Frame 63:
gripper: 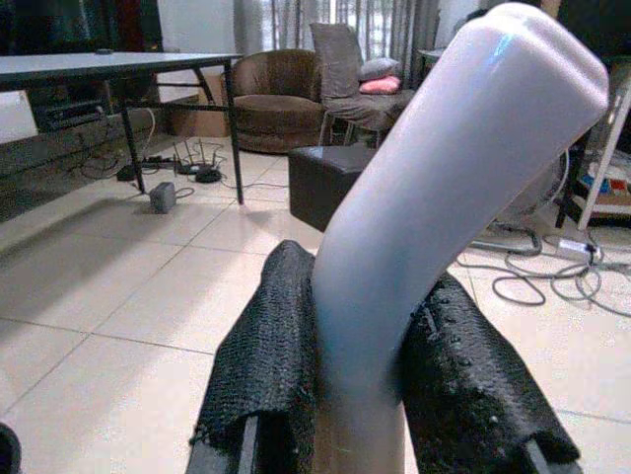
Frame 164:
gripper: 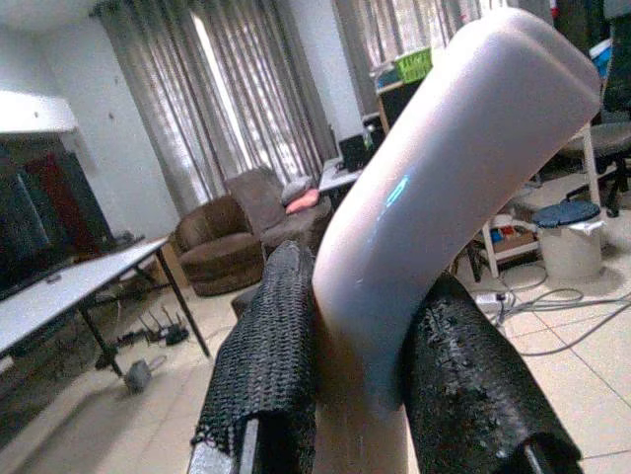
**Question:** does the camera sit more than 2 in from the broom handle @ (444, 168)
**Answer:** Yes.

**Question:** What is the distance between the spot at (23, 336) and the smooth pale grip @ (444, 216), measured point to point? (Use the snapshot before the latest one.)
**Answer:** 48.5 in.

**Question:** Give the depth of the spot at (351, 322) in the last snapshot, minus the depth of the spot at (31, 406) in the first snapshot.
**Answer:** -29.6 in.

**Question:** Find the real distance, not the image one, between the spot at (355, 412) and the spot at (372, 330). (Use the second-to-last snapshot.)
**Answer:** 0.8 in.

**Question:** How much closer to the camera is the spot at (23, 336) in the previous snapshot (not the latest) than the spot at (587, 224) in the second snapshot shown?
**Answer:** 13.7 in.

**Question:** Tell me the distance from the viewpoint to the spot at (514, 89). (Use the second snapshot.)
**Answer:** 2.5 in.

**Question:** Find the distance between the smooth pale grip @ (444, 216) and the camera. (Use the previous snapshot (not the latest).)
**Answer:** 2.6 in.

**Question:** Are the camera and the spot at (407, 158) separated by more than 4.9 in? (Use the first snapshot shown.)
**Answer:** No.

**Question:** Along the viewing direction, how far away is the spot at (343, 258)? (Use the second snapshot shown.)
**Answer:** 2.7 in.

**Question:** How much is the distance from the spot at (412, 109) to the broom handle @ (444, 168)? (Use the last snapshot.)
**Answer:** 0.5 in.

